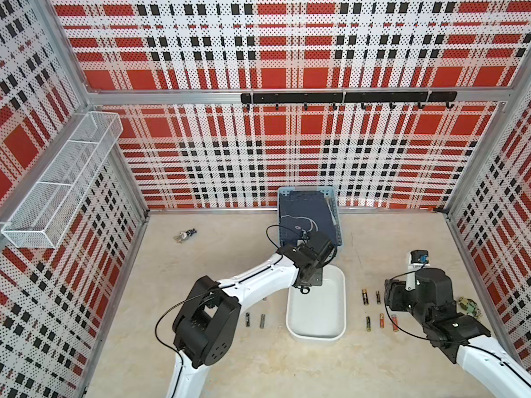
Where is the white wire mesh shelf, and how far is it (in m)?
(45, 214), 0.707 m
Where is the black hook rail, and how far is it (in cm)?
(422, 96), 90.1 cm
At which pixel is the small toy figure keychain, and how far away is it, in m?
(180, 238), 1.130 m
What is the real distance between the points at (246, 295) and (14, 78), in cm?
68.6
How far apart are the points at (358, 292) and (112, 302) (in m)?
0.79
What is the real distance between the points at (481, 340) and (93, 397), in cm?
90.4
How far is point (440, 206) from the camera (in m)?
1.27
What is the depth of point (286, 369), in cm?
86.6
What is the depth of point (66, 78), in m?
0.85
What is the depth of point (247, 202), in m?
1.28
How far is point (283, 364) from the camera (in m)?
0.88
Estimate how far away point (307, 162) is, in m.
1.13
